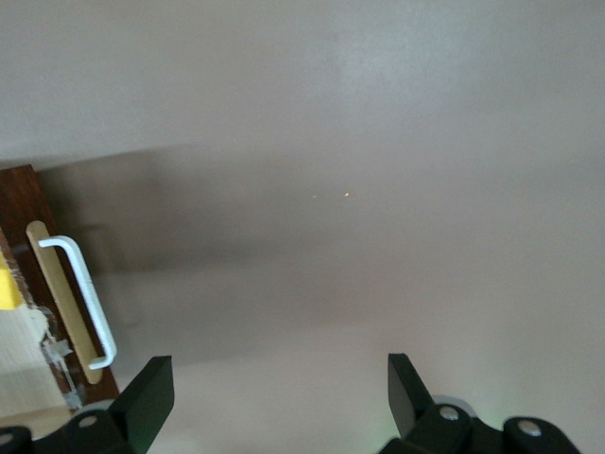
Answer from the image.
If an object at the centre and the yellow block near 11,298 were listed from right to left, would the yellow block near 11,298 be listed after or before the centre object?
after
Should a hand pushing the yellow block near 11,298 toward the gripper rest on its left side, camera's view?
yes
